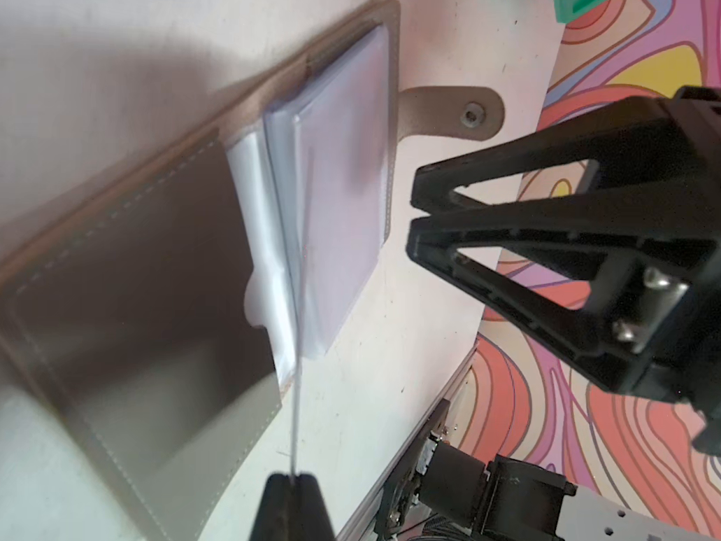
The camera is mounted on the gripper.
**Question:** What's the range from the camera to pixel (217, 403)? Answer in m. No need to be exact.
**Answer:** That's 0.14 metres.

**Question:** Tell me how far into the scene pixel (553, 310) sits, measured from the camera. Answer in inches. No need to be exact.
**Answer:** It's roughly 7 inches from the lens.

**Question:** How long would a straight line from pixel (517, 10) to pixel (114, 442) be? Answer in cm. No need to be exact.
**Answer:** Somewhere around 39 centimetres.

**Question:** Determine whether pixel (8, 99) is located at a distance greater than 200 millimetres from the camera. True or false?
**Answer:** False.

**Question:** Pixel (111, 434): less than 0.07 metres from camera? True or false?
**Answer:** False.

